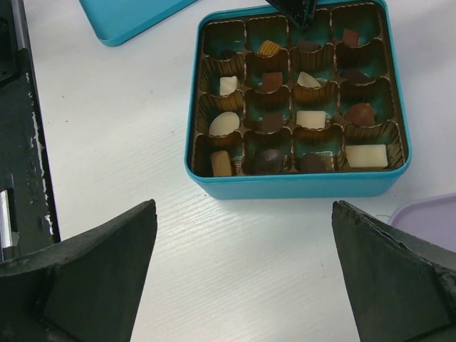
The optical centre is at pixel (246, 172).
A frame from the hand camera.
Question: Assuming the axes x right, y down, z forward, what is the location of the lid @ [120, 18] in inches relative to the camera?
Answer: (-6.7, -8.3, 16.4)

